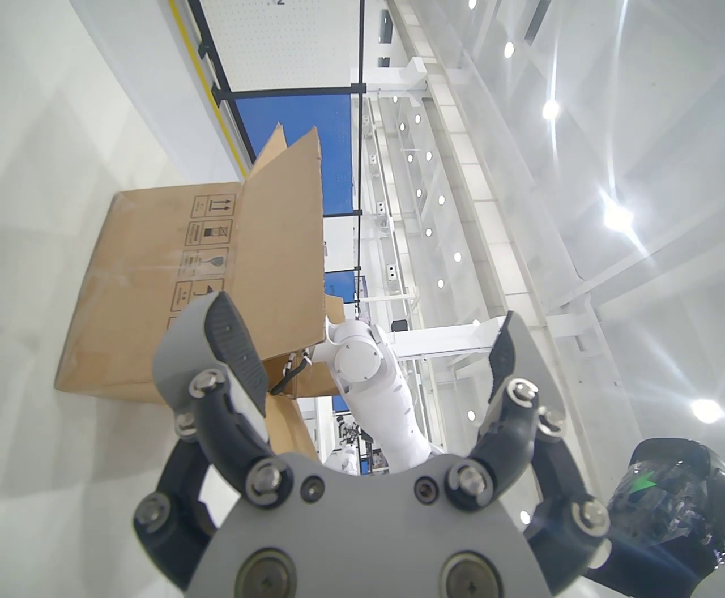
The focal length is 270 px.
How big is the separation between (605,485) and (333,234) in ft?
18.696

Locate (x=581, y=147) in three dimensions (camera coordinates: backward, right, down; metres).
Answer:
(-3.750, 3.098, -2.216)

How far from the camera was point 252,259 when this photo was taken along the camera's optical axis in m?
0.261

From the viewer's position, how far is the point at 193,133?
1669mm

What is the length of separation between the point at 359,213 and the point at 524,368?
3336 mm

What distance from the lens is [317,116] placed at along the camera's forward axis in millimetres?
2227

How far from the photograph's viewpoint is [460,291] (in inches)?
234.85

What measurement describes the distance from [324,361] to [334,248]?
3482mm

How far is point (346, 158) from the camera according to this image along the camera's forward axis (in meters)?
2.574

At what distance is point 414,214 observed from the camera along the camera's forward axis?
296.51 inches

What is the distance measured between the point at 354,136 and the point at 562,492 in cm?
309.0

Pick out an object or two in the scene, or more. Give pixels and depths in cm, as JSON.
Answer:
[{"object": "white ceiling", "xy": [595, 226], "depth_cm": 381.1}]

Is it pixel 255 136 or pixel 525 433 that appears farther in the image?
pixel 255 136

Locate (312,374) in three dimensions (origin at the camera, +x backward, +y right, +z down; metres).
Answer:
(-0.544, -0.114, 0.152)

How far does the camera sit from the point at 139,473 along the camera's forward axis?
1.048ft

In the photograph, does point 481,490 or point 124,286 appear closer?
point 481,490

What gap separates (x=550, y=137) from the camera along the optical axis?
4186 mm

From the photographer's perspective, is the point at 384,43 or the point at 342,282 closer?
the point at 342,282
